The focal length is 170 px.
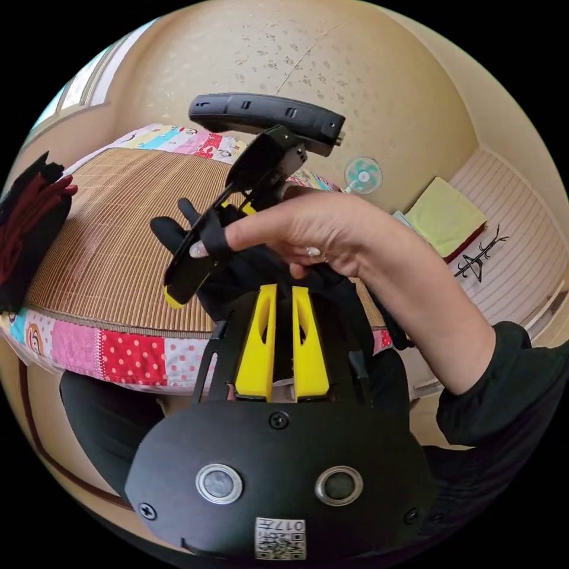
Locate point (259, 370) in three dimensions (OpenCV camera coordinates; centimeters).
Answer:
(-1.2, 3.5, 6.7)

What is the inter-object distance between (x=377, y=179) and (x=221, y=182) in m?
1.528

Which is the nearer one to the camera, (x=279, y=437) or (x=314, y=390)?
(x=279, y=437)

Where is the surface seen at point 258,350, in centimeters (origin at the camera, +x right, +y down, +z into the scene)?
(-1.3, 2.9, 7.6)

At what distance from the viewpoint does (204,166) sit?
577 mm

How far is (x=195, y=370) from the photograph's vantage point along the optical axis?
226 mm

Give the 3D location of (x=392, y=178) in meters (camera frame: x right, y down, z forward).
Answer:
(1.376, -1.455, 1.615)

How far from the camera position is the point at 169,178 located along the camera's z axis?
0.428 m

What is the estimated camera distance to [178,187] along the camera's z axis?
0.425 m

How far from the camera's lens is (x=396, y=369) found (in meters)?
0.451

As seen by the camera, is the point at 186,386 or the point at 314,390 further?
the point at 186,386

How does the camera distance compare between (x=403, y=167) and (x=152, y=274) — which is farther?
(x=403, y=167)

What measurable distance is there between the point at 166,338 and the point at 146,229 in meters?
0.269

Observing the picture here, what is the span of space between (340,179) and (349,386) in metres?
2.105

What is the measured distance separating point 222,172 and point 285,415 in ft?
2.836

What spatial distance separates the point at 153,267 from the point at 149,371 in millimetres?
195

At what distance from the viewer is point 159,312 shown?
0.232m

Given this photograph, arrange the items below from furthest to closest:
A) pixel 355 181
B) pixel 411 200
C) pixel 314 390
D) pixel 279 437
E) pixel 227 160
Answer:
pixel 411 200
pixel 355 181
pixel 227 160
pixel 314 390
pixel 279 437

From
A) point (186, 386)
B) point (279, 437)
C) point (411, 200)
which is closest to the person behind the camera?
point (279, 437)

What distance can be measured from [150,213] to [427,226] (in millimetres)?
2850

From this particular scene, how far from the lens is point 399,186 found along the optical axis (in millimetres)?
1729

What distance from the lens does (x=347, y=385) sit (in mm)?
62

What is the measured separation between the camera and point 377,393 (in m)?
0.386
